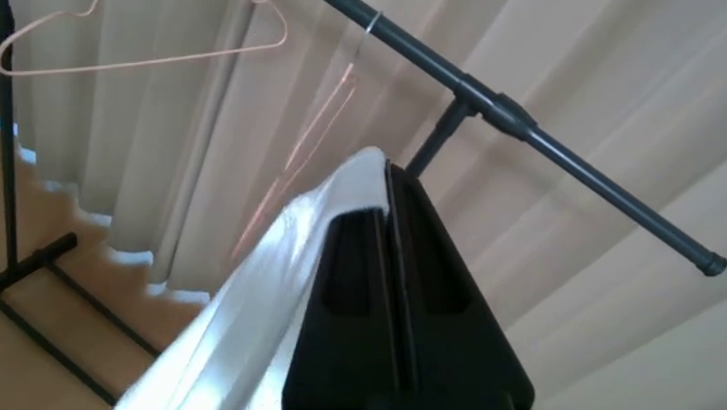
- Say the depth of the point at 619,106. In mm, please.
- Looks like 672 mm.
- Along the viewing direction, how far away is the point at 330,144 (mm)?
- Approximately 952 mm.
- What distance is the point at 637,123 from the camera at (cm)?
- About 67.3 cm.
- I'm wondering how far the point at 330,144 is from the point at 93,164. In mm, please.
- That's roughly 883 mm.
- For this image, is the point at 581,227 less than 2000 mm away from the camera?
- yes
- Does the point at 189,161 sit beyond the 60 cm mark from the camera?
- yes
